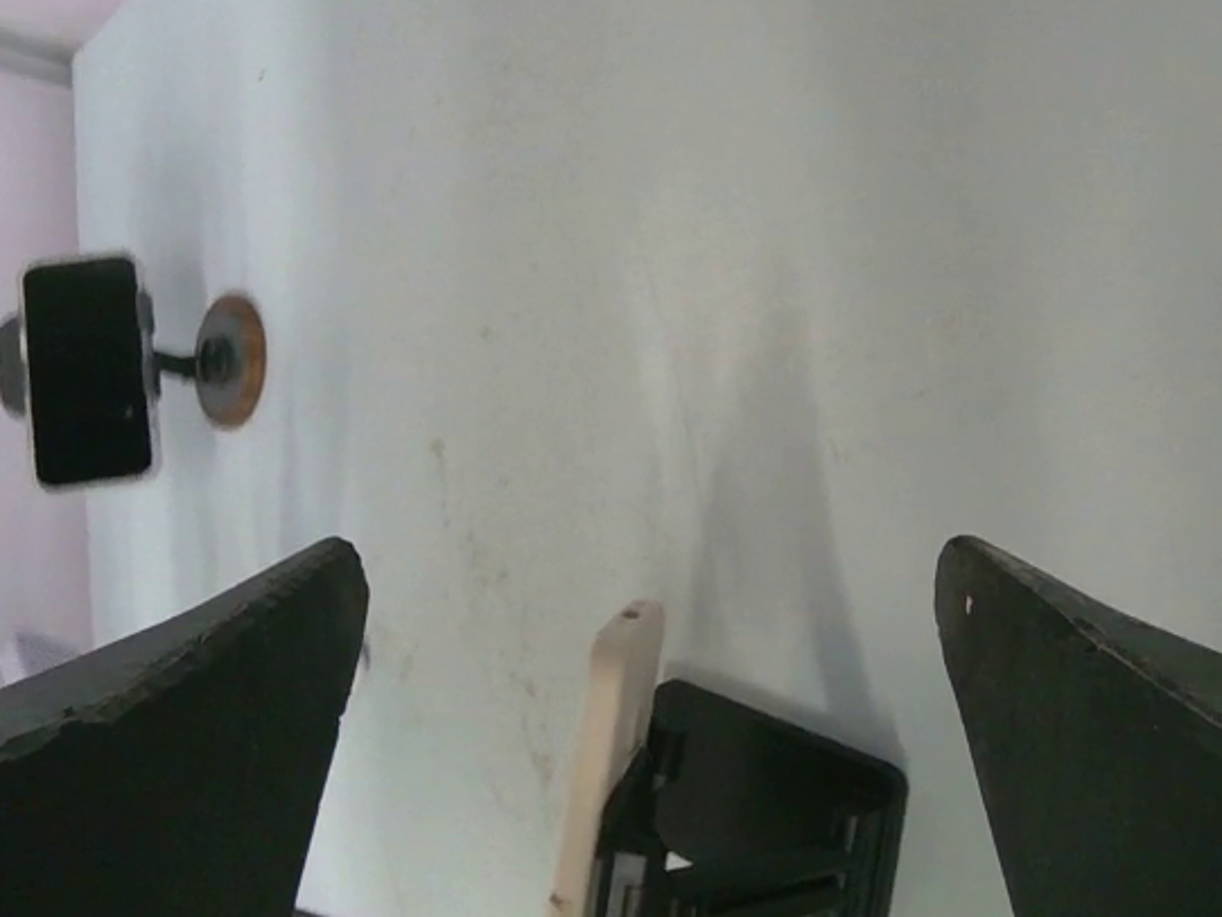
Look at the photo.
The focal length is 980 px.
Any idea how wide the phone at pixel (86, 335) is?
7.2 centimeters

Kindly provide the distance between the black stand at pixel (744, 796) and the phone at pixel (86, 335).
49.1 centimeters

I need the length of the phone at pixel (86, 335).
14.0 centimeters

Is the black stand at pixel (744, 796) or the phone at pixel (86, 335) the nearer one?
the black stand

